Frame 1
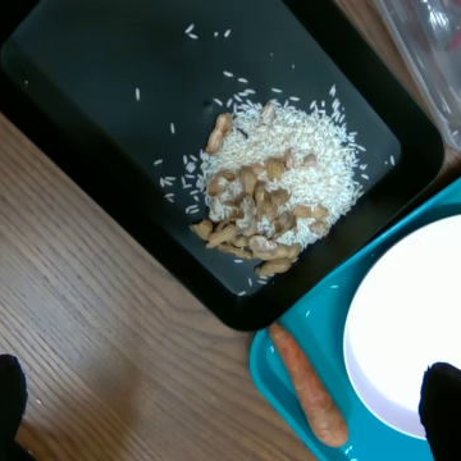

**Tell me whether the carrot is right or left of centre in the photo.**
Right.

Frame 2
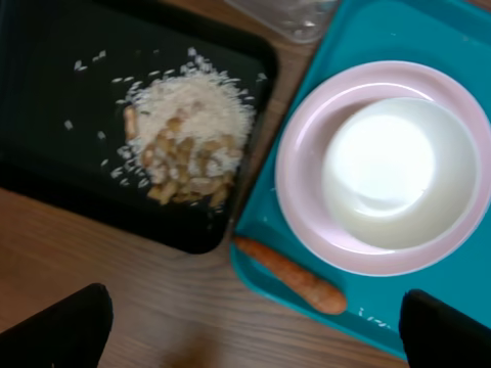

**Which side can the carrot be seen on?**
Right.

